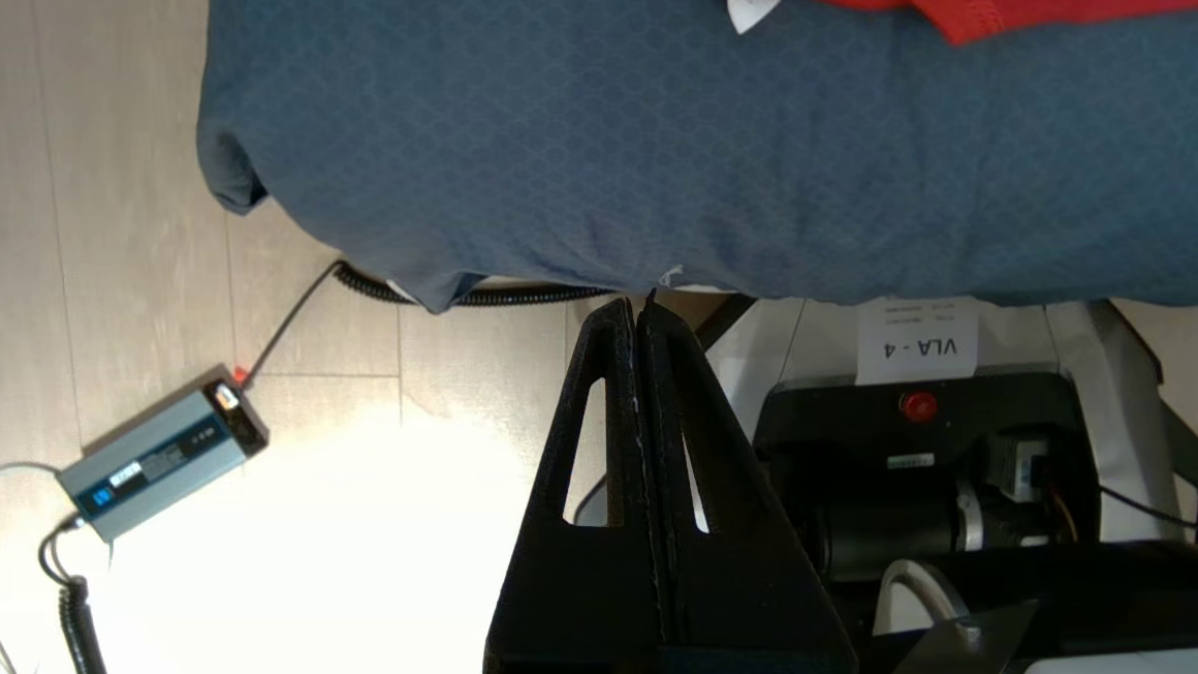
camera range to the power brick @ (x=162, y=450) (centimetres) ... 83.0
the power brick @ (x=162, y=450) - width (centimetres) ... 12.3
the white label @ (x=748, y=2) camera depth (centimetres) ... 19.8
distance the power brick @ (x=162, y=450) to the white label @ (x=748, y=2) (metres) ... 0.881
